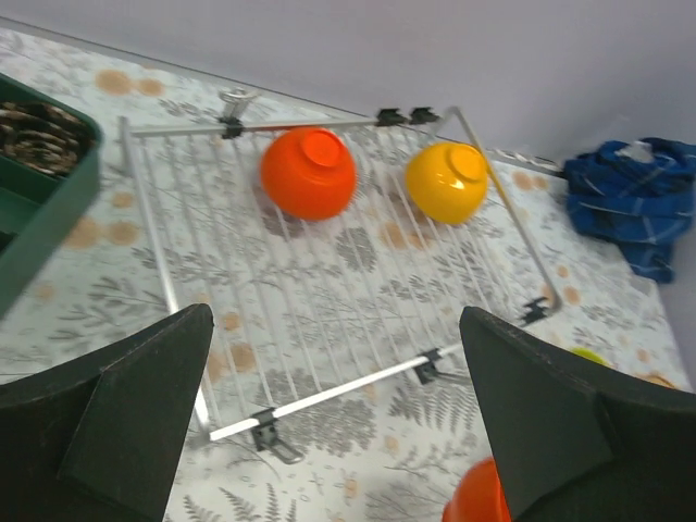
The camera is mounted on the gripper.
Estimate how much forward motion is left before the fingertips draw even with the green tray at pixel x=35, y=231. (Unit: mm) Answer: 156 mm
teleop check: sideways distance from claw to the green tray in mm? Answer: left: 245 mm
